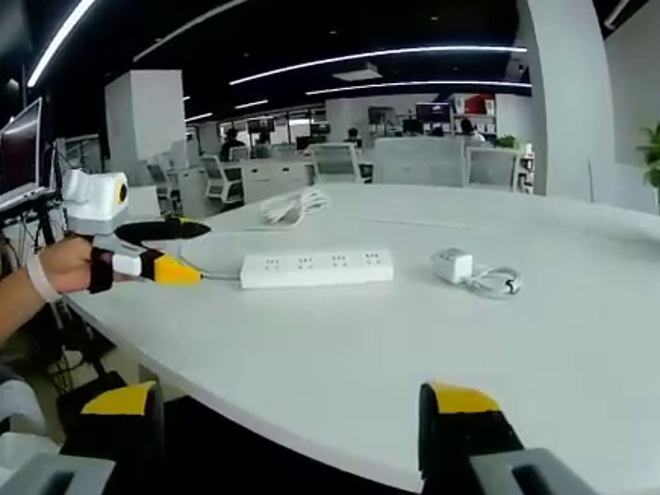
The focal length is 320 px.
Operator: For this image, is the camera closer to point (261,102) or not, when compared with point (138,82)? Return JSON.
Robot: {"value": false}
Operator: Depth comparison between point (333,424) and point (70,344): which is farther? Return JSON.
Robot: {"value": "point (70,344)"}
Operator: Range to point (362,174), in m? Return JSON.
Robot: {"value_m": 2.92}
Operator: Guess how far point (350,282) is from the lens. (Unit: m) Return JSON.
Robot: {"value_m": 0.42}
